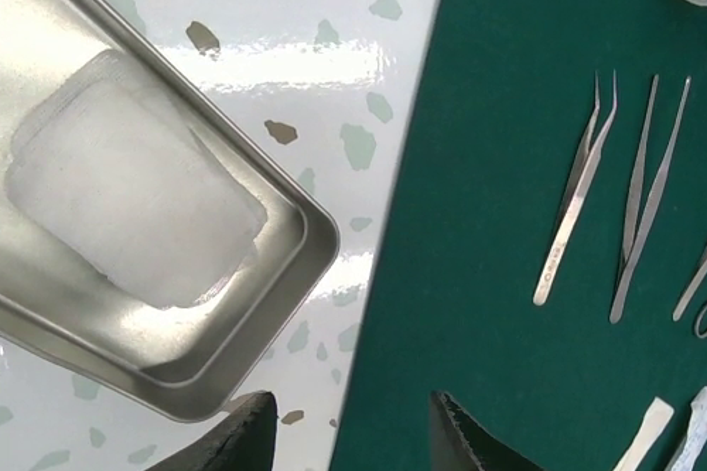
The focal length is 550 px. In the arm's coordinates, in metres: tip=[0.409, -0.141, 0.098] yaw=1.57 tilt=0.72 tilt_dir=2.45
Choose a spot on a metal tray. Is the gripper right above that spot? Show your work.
Metal tray: at (14, 27)
Spot straight below the gripper: (267, 321)
Offset right in the picture ≈ -0.066 m
Offset up in the picture ≈ 0.097 m
Picture right, in the arm's axes = (cos(yaw), sin(yaw)) = (cos(1.57), sin(1.57)) = (0.001, 1.000)
Picture up, in the arm's axes = (-sin(yaw), cos(yaw)) = (-1.000, 0.001)
Move = offset right · picture right + offset up · picture up = -0.066 · (0.001, 1.000) + 0.097 · (-1.000, 0.001) = (-0.097, -0.066) m
Target = tip + move = (0.409, -0.141) + (-0.097, -0.066) = (0.312, -0.207) m
Distance to move = √((-0.097)² + (-0.066)²) = 0.117 m
Lined up (within 0.02 m)? 0.117 ≥ 0.02, so no
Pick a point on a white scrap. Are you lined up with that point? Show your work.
White scrap: at (659, 415)
Spot straight below the gripper: (267, 321)
Offset right in the picture ≈ 0.286 m
Offset up in the picture ≈ -0.124 m
Picture right, in the arm's axes = (cos(yaw), sin(yaw)) = (cos(1.57), sin(1.57)) = (0.001, 1.000)
Picture up, in the arm's axes = (-sin(yaw), cos(yaw)) = (-1.000, 0.001)
Move = offset right · picture right + offset up · picture up = 0.286 · (0.001, 1.000) + (-0.124) · (-1.000, 0.001) = (0.124, 0.286) m
Target = tip + move = (0.409, -0.141) + (0.124, 0.286) = (0.533, 0.145) m
Distance to move = √(0.124² + 0.286²) = 0.312 m
Lined up (within 0.02 m)? 0.312 ≥ 0.02, so no
